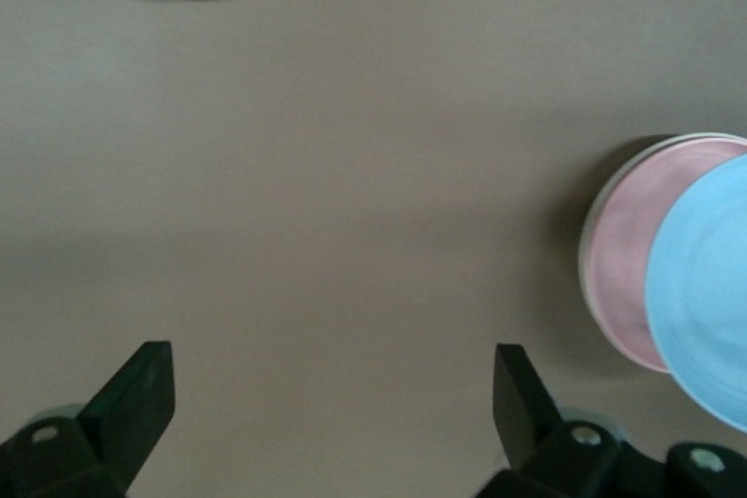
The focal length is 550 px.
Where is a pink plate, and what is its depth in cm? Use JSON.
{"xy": [623, 265], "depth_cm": 44.7}
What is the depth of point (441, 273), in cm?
46.6
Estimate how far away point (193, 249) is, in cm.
44.5
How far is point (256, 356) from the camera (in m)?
0.463
